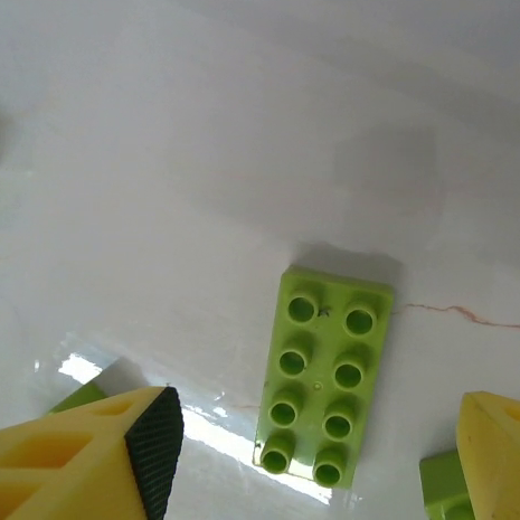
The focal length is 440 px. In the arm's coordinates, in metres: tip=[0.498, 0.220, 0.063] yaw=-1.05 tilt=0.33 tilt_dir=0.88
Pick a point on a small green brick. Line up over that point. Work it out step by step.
Small green brick: at (445, 492)
Spot straight below the gripper: (334, 349)
Gap right in the picture ≈ 0.032 m
Gap up in the picture ≈ -0.038 m
Picture right, in the arm's axes = (cos(yaw), sin(yaw)) = (cos(-1.05), sin(-1.05)) = (0.498, -0.867)
Picture up, in the arm's axes = (-sin(yaw), cos(yaw)) = (0.867, 0.498)
Move = gap right × picture right + gap up × picture up = 0.032 × (0.498, -0.867) + (-0.038) × (0.867, 0.498) = (-0.017, -0.047) m
New position = tip + move = (0.498, 0.220) + (-0.017, -0.047) = (0.481, 0.173) m
Distance to move = √((-0.017)² + (-0.047)²) = 0.050 m
Lined up to begin with (within 0.02 m)? 0.050 ≥ 0.02, so no
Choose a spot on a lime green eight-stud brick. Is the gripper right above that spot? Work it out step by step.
Lime green eight-stud brick: at (322, 391)
Spot straight below the gripper: (334, 349)
Gap right in the picture ≈ -0.003 m
Gap up in the picture ≈ -0.014 m
Picture right, in the arm's axes = (cos(yaw), sin(yaw)) = (cos(-1.05), sin(-1.05)) = (0.498, -0.867)
Picture up, in the arm's axes = (-sin(yaw), cos(yaw)) = (0.867, 0.498)
Move = gap right × picture right + gap up × picture up = -0.003 × (0.498, -0.867) + (-0.014) × (0.867, 0.498) = (-0.014, -0.004) m
New position = tip + move = (0.498, 0.220) + (-0.014, -0.004) = (0.484, 0.216) m
Distance to move = √((-0.014)² + (-0.004)²) = 0.015 m
Lined up (within 0.02 m)? 0.015 < 0.02, so yes
